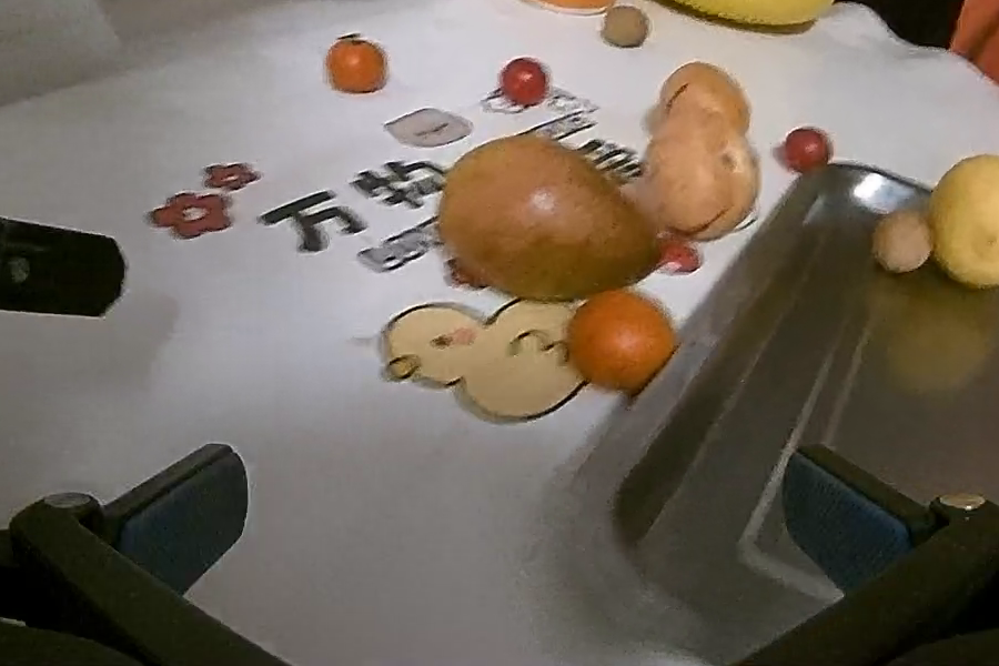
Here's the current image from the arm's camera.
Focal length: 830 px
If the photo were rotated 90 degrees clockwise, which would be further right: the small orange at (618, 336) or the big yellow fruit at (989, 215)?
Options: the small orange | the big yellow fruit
the big yellow fruit
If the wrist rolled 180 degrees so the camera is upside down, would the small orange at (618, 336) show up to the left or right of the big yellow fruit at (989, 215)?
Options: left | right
right
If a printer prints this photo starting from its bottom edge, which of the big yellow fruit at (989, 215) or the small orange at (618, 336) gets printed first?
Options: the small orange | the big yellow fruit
the small orange
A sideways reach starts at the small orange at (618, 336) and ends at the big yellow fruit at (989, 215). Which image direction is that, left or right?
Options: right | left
right
